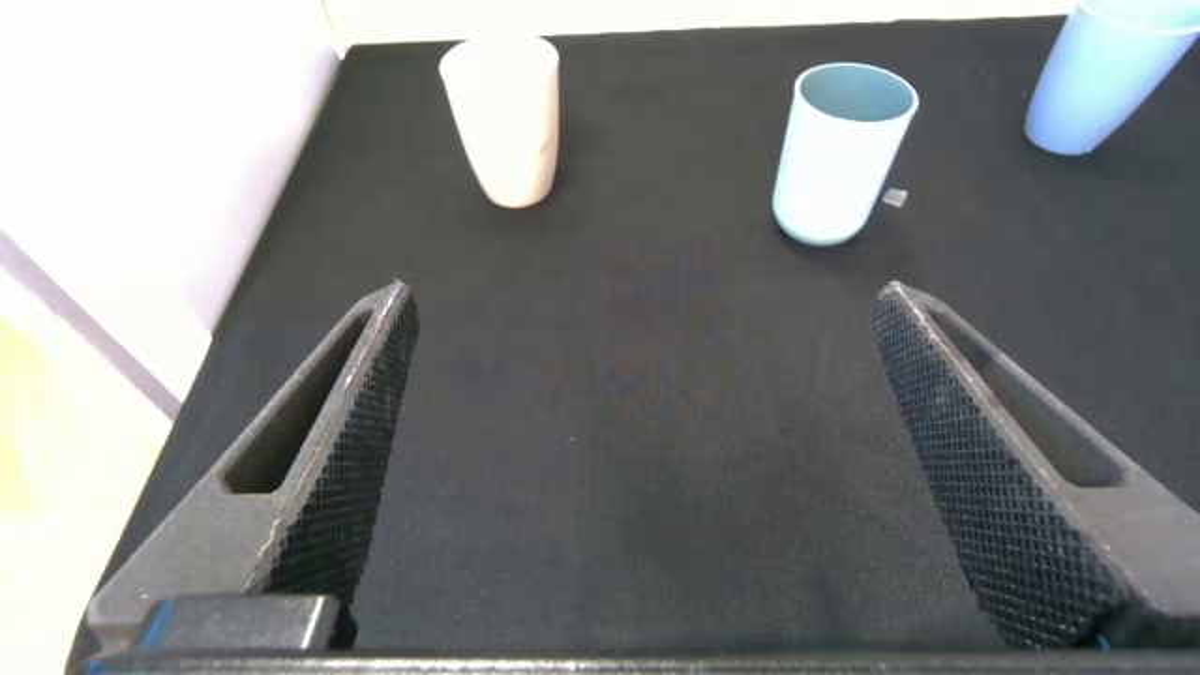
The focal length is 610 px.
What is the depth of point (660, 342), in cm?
37.6
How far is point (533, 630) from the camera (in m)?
0.27
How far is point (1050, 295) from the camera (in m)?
0.39
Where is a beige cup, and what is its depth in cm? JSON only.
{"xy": [497, 68], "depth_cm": 42.7}
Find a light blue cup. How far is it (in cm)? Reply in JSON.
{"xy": [1127, 38], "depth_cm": 40.0}
